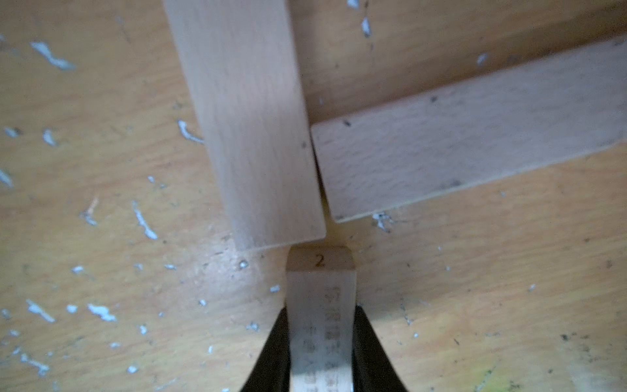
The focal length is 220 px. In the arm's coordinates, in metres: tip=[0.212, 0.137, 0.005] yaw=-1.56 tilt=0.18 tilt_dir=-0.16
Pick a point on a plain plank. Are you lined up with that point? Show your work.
Plain plank: pixel (321, 271)
Spot straight below the gripper: (316, 320)
Gap right in the image ≈ 0.000 m
Gap up in the image ≈ 0.031 m
Image right, in the arm's axes = (cos(yaw), sin(yaw)) = (cos(-1.56), sin(-1.56)) = (0.011, -1.000)
Image up, in the arm's axes = (-sin(yaw), cos(yaw)) = (1.000, 0.011)
Move = gap right × image right + gap up × image up = 0.000 × (0.011, -1.000) + 0.031 × (1.000, 0.011) = (0.031, 0.000) m
Target = tip + move = (0.212, 0.137) + (0.031, 0.000) = (0.243, 0.137) m
Length of the move = √(0.031² + 0.000²) = 0.031 m
Lined up (within 0.02 m)? 0.031 ≥ 0.02, so no
